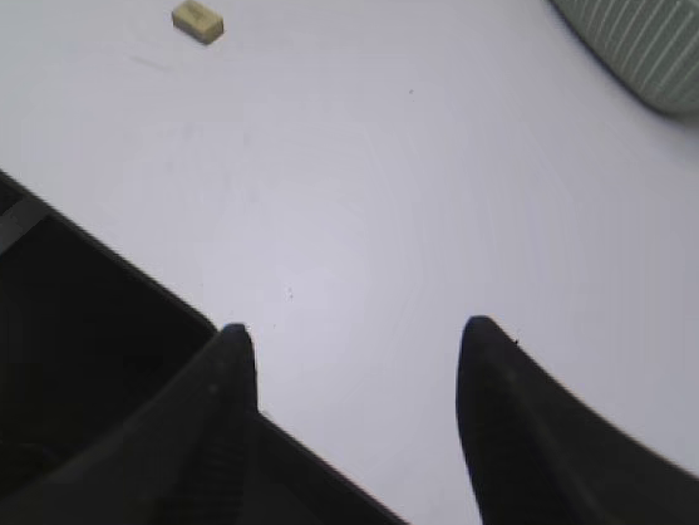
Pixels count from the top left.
How far back from pixel column 449, row 248 is pixel column 508, row 16 along the optical axis? No need to be exact.
=> About 4 inches
closest to cam between pixel column 245, row 423 and pixel column 170, row 29?
=> Pixel column 245, row 423
i need the depth for pixel column 200, row 243
No need to be exact.
=> About 15 inches
Pixel column 101, row 307 and pixel column 308, row 417: which of them is farther from the lens?
=> Pixel column 101, row 307
Could you tell me how far apart pixel column 508, row 16 and pixel column 308, row 417 really are? No need to be exact.
=> About 14 inches
